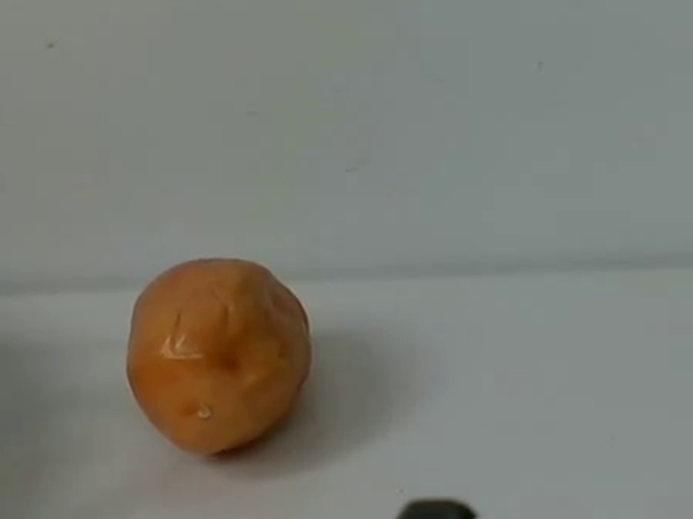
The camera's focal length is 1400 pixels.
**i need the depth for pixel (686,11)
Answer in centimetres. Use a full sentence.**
Pixel (686,11) is at a depth of 51.3 centimetres.

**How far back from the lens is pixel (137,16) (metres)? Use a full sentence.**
The z-distance from the camera to pixel (137,16) is 0.561 metres.

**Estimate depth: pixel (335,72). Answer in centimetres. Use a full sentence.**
The camera is separated from pixel (335,72) by 55.5 centimetres.

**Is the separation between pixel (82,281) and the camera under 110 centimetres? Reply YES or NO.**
YES

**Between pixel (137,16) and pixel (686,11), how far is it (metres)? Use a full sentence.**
The segment joining pixel (686,11) and pixel (137,16) has a length of 0.212 metres.

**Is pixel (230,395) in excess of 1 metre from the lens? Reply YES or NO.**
NO

